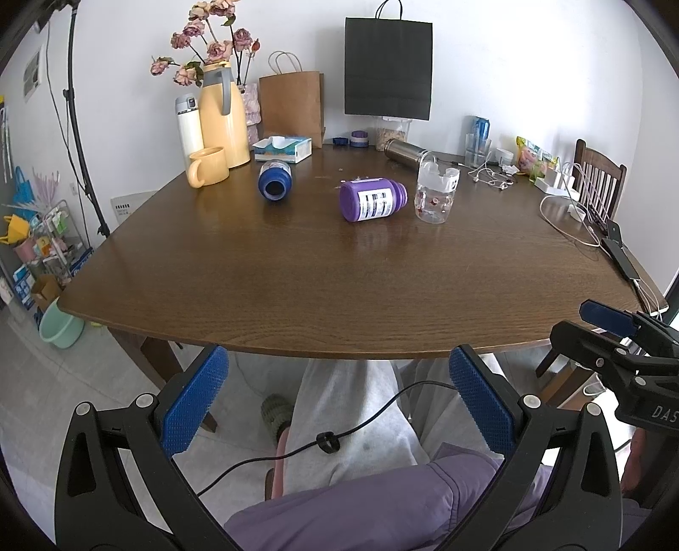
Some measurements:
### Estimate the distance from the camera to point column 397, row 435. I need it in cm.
The z-distance from the camera to point column 397, row 435 is 28.1 centimeters.

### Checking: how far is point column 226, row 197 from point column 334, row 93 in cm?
The distance from point column 226, row 197 to point column 334, row 93 is 54.1 centimeters.

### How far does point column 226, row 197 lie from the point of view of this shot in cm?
The image puts point column 226, row 197 at a depth of 49.1 centimeters.

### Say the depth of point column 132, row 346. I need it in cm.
Point column 132, row 346 lies at roughly 38.4 centimeters from the camera.

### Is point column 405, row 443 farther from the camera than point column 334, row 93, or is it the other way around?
Between point column 334, row 93 and point column 405, row 443, the one that lies farther from the camera is point column 334, row 93.

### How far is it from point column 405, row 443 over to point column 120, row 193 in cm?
The segment joining point column 405, row 443 and point column 120, row 193 has a length of 151.8 centimeters.

